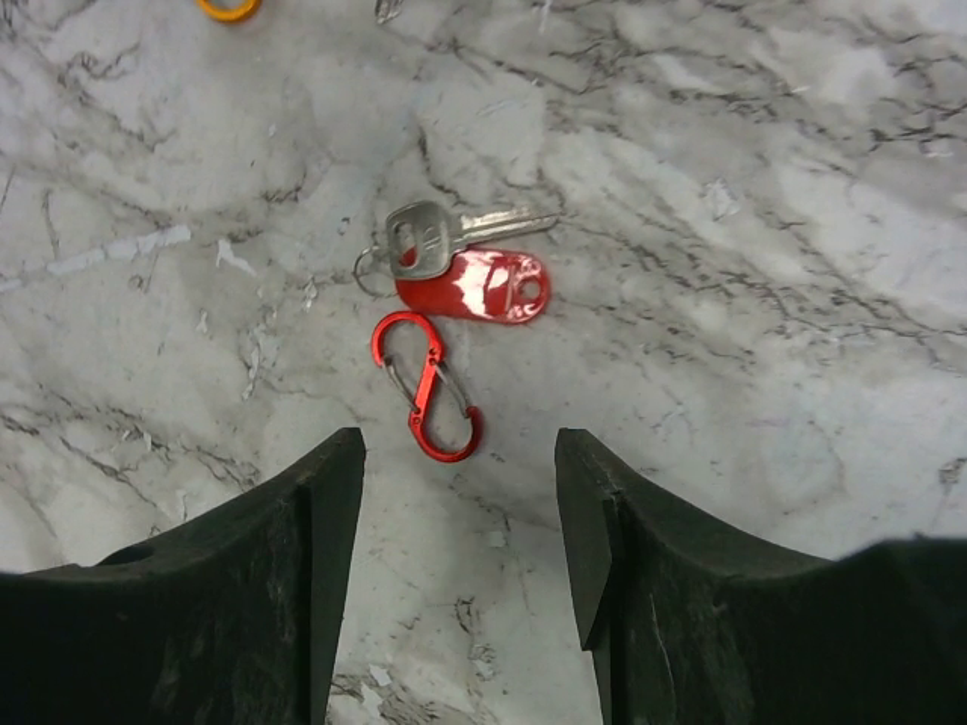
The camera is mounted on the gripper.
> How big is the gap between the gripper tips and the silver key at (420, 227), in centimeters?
About 7.2 centimeters.
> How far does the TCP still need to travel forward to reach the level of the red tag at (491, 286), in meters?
About 0.053 meters.
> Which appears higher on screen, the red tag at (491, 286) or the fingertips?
The red tag at (491, 286).
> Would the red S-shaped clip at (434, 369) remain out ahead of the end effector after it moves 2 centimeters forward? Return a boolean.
True
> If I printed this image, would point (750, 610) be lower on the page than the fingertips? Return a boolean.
True.
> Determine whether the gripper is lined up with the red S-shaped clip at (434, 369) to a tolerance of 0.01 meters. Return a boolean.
False
